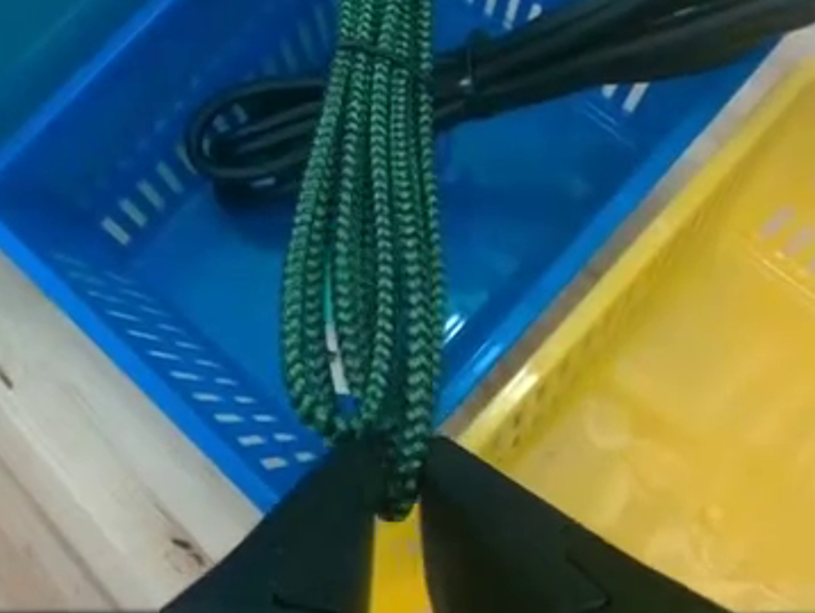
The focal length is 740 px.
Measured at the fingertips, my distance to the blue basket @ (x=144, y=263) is 5.1 inches.
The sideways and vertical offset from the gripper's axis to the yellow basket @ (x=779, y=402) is 4.2 inches right and 1.0 inches down.
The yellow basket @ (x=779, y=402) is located 5.2 inches from the end effector's fingertips.
